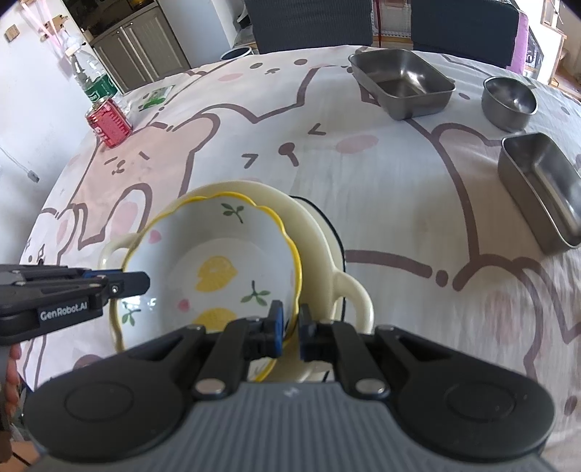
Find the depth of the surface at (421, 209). 239 mm.
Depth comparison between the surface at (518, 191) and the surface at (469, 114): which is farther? The surface at (469, 114).
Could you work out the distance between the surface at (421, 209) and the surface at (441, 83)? 196 mm.
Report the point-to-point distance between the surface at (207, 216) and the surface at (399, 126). 253 mm.
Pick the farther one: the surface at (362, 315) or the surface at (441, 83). The surface at (441, 83).
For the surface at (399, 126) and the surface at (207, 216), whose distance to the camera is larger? The surface at (399, 126).
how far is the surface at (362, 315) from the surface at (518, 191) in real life 225 mm.
